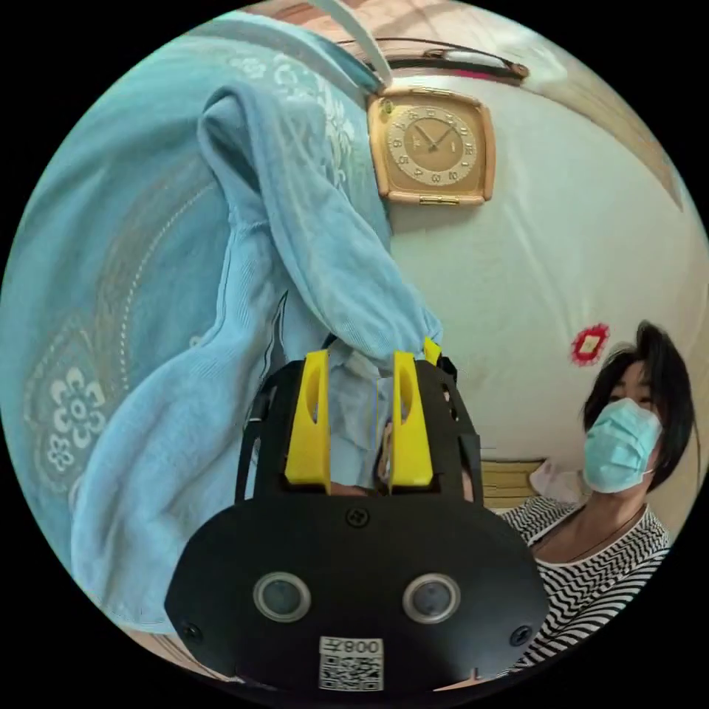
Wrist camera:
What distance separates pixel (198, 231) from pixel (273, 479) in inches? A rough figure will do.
7

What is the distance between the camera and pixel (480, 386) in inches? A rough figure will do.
49

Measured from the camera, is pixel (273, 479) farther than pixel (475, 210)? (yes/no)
No

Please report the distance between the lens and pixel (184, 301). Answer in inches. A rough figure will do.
5

